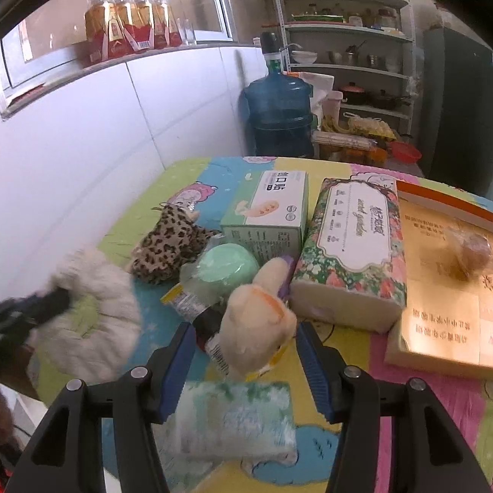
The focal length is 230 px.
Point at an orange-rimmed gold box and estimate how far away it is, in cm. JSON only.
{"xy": [440, 278], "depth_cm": 17.8}
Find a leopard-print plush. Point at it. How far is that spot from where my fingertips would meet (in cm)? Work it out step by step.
Where the fingertips would meet: at (249, 329), depth ≈ 12.9 cm
Leopard-print plush: at (171, 243), depth ≈ 20.7 cm
Ahead = object depth - fingertip depth = 20.7 - 12.9 = 7.8 cm
Right of the fingertips ≈ -7.1 cm
Down from the fingertips ≈ -5.7 cm
Straight-line distance = √(ahead² + right² + down²) = √(7.8² + (-7.1)² + (-5.7)²) = 12.0 cm
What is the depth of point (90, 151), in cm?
28.4
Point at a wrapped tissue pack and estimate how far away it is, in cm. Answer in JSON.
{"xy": [235, 421], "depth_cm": 11.9}
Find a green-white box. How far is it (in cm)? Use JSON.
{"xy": [273, 209], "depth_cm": 18.4}
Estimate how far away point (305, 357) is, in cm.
10.2
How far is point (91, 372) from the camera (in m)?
0.133
